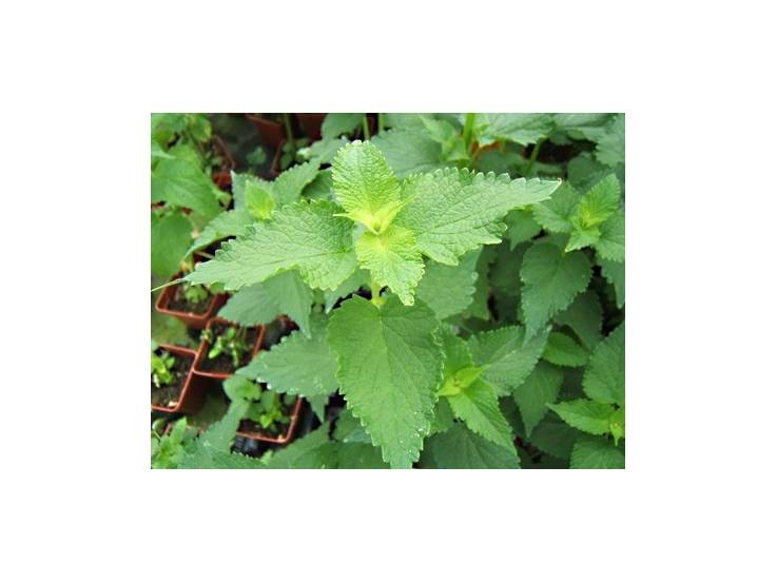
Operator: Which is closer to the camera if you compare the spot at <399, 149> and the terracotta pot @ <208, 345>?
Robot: spot at <399, 149>
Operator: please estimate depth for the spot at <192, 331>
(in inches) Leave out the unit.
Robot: 46.5
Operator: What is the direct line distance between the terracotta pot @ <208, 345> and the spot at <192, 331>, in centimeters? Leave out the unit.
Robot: 5.3
